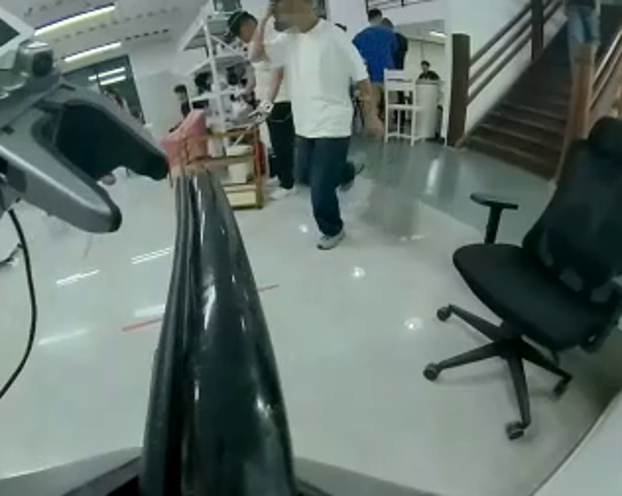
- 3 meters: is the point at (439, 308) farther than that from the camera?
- Nope
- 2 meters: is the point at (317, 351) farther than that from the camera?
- Nope
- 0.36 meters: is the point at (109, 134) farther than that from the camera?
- Nope
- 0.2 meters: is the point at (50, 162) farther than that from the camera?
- Nope
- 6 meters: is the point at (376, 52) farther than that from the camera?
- Nope
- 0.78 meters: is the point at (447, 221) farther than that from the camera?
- Yep
